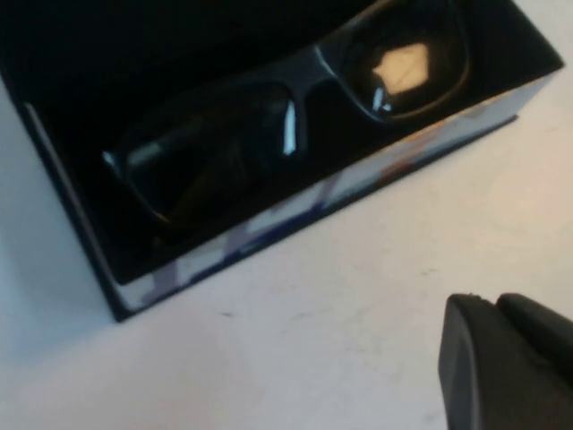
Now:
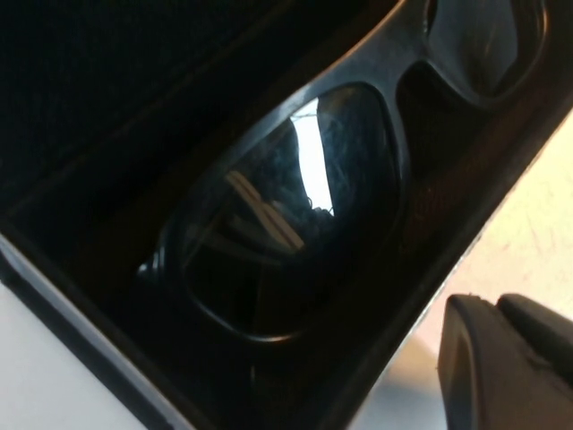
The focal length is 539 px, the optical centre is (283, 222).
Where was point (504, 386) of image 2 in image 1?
on the gripper
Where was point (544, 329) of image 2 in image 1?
on the gripper
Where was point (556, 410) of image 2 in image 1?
on the gripper
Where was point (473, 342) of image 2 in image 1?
on the gripper
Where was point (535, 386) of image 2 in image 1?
on the gripper
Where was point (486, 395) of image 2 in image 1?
on the gripper
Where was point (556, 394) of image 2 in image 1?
on the gripper
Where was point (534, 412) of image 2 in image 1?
on the gripper
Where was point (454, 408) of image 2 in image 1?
on the gripper
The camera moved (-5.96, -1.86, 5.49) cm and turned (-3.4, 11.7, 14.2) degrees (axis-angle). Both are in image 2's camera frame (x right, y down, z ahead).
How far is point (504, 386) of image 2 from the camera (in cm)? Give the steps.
Match in image 1: it moves with the camera, so can't triangulate
Depth by eye ≈ 7.6 cm
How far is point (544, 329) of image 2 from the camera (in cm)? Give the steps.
Match in image 1: it moves with the camera, so can't triangulate
Depth by eye ≈ 9.5 cm
